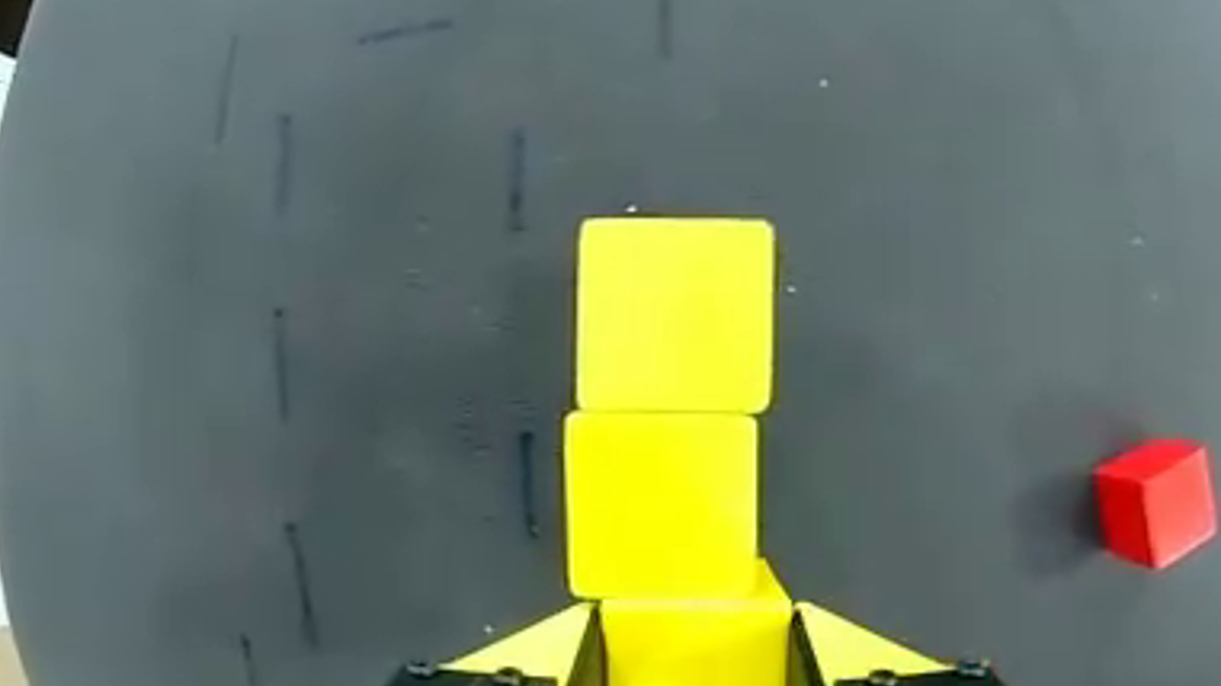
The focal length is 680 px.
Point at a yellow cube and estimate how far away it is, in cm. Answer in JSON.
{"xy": [674, 293], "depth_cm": 10.4}
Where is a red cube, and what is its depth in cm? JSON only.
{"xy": [1158, 511], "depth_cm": 16.3}
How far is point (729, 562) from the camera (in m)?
0.10
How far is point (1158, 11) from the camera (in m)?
0.20
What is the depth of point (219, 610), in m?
0.19
